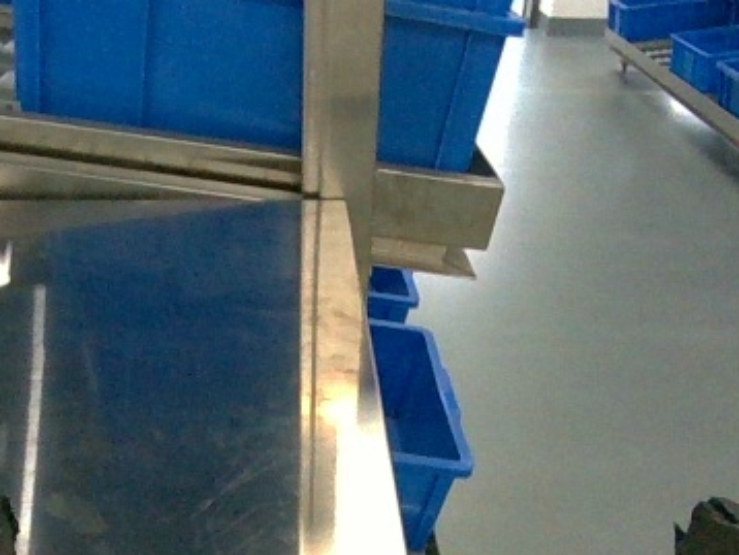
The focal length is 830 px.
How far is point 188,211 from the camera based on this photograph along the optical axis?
0.716 m

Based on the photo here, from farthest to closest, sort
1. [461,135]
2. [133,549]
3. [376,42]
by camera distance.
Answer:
[461,135] → [376,42] → [133,549]

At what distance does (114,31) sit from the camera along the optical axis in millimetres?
760

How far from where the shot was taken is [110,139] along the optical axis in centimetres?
75.5

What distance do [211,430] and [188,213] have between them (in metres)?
0.312

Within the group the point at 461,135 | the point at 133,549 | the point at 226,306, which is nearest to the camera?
the point at 133,549

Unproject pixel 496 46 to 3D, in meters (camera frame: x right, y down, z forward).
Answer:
(0.111, -0.207, 0.780)

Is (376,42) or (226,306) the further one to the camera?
(376,42)

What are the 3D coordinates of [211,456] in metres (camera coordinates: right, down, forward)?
(-0.082, 0.093, 0.419)

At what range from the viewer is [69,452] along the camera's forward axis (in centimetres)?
41.1

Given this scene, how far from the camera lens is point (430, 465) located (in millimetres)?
1089

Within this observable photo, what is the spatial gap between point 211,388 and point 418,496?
703mm

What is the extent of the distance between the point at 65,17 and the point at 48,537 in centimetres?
55.1

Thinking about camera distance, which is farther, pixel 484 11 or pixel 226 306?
pixel 484 11

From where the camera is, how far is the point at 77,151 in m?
0.756

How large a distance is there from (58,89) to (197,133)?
13.9 cm

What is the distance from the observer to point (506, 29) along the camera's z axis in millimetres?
765

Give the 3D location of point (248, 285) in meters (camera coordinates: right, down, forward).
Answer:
(-0.089, 0.006, 0.600)

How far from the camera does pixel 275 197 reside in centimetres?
76.0

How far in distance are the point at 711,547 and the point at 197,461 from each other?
349 mm

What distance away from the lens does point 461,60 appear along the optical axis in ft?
2.595

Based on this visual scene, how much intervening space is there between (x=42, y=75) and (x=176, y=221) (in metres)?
0.227
